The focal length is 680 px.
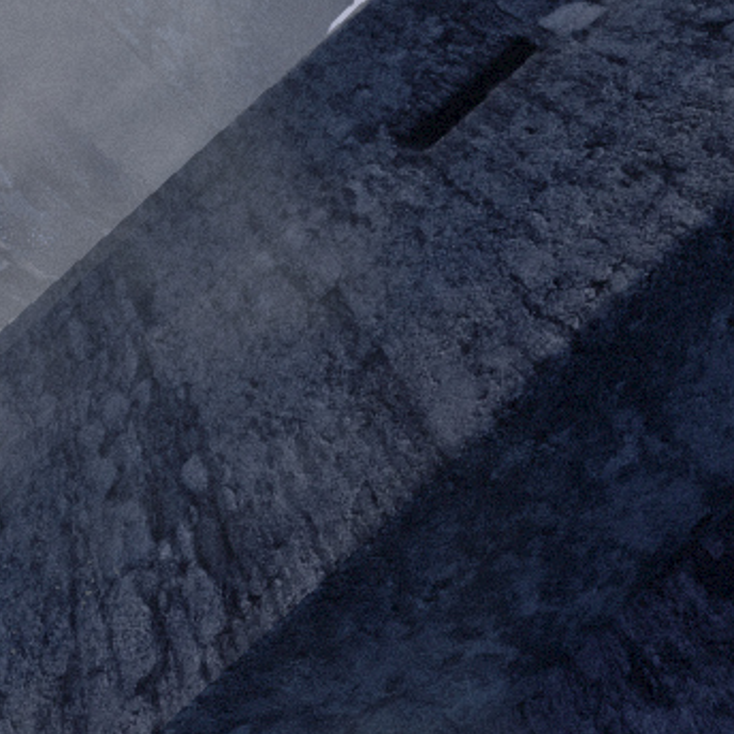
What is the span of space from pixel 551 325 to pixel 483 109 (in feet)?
4.74

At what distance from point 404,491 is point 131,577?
1.38m

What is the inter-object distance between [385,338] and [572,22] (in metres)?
1.94

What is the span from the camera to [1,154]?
13.5 metres

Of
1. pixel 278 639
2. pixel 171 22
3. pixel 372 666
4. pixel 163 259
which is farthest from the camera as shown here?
pixel 171 22

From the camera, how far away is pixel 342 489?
2.73m

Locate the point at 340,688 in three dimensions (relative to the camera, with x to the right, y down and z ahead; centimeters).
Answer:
(-10, 141, 312)

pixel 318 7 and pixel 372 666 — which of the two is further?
pixel 318 7

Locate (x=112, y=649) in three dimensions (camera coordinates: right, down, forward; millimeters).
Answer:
(-1025, 1156, 3024)

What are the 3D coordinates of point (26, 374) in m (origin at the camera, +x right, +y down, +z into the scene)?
(-2.13, 0.03, 4.64)

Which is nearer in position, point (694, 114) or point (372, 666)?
point (694, 114)

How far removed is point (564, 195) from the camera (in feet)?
9.19

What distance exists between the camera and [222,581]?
2.86m

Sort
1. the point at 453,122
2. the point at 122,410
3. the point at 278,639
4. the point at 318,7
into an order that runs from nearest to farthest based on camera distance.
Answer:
the point at 278,639 → the point at 453,122 → the point at 122,410 → the point at 318,7

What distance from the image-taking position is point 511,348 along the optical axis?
2585 mm

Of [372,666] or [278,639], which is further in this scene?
[372,666]

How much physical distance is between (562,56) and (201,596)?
297cm

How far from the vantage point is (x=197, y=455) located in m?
3.32

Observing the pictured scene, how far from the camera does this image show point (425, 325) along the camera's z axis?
2.90m

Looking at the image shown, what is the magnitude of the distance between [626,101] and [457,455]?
5.72 feet

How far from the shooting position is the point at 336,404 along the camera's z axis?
2.97 meters

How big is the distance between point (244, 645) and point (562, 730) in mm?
2469

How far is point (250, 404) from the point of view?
329 cm
